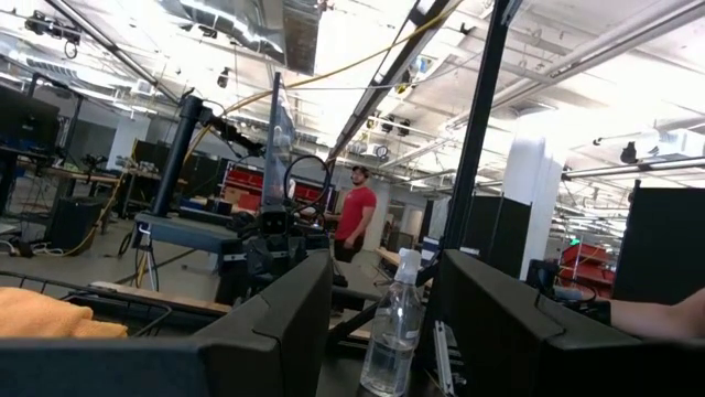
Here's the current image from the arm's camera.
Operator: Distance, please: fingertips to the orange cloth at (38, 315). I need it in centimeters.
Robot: 33.7 centimetres
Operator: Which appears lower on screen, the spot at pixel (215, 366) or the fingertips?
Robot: the spot at pixel (215, 366)
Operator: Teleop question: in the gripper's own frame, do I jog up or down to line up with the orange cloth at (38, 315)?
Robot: down
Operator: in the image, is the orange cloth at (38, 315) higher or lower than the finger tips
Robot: lower
